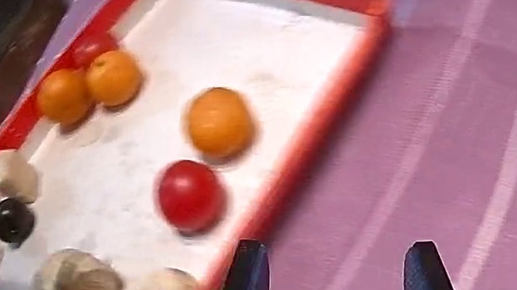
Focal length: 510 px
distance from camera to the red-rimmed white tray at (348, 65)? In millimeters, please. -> Roughly 227 mm.
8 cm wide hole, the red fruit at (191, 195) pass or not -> Yep.
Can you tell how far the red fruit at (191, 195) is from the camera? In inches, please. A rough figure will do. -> Roughly 8 in.
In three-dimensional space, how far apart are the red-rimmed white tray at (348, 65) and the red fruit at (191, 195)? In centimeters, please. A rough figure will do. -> Roughly 9 cm.
